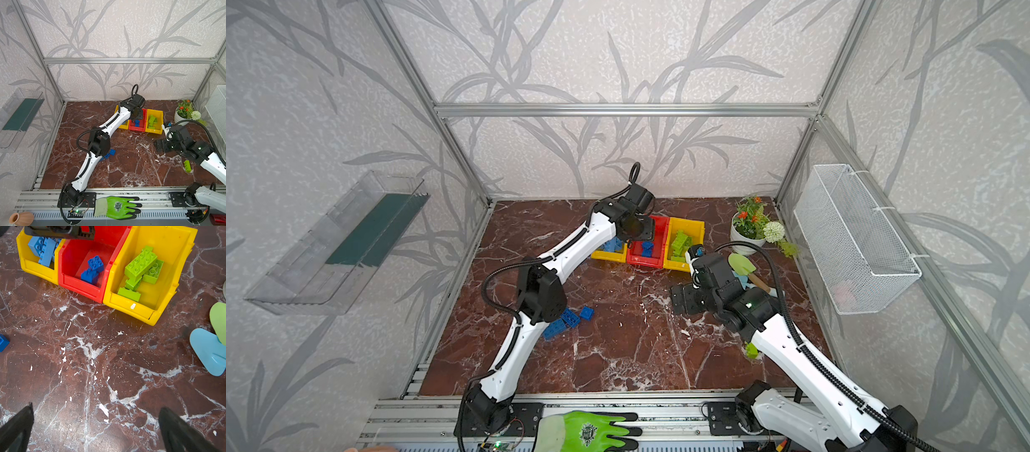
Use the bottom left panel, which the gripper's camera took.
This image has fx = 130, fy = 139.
**Question:** State whether the blue trowel at (212, 351) appears left or right of the gripper. Use a full sentence.
**Answer:** To center on the blue trowel at (212, 351), the arm must translate right.

**Question:** How far to go forward till I'm level with the blue trowel at (212, 351)? Use a full sentence.
**Answer:** Only counting the approach direction, the blue trowel at (212, 351) is forward of the fingertip plane by 0.153 m.

